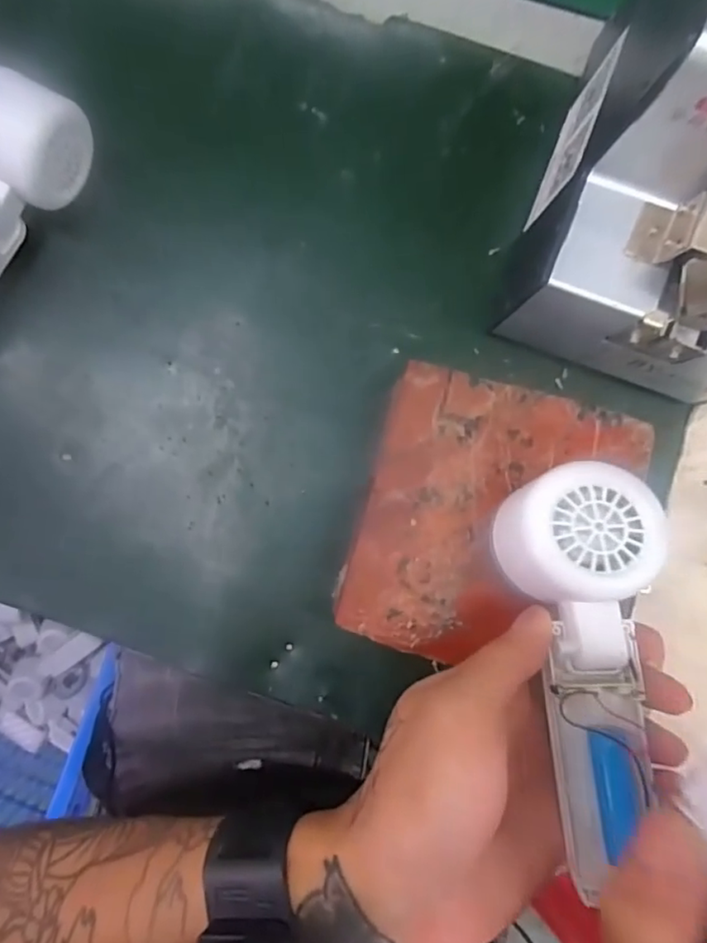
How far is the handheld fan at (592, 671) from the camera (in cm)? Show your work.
Opposite edges: (500, 504), (596, 907)
Actual size: about 17.6 cm
Apparent size = sqrt((596 - 500)^2 + (907 - 504)^2) = 414 px
Focal length: about 550 px
Depth = focal length * actual size / apparent size = 550 * 17.6 / 414 = 23.4 cm
